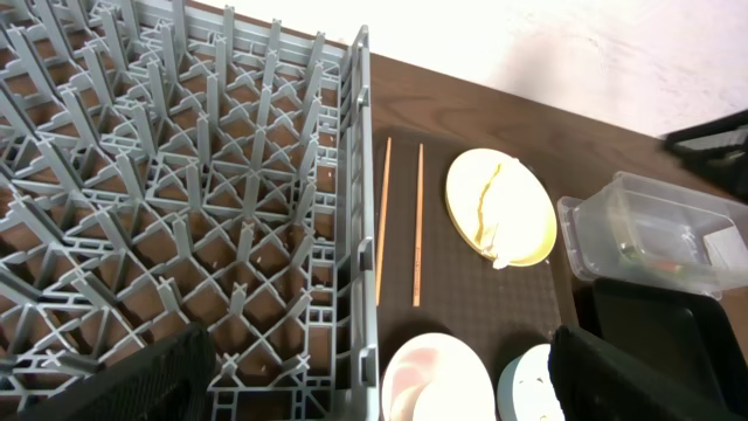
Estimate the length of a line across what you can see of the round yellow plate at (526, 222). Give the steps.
Physical span ≈ 18.5 cm
Opposite edges: (454, 161), (546, 254)
Span in the image = √((546 - 454)² + (254 - 161)²) = 131 px
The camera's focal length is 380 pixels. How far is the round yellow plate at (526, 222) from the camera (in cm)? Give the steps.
Depth = focal length · physical span / span in the image = 380 · 18.5 / 131 = 53.7 cm
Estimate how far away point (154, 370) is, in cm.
7.2
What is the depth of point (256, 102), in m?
0.470
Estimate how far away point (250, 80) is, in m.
0.476
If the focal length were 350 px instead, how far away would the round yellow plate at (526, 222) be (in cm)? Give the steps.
Depth = focal length · physical span / span in the image = 350 · 18.5 / 131 = 49.4 cm
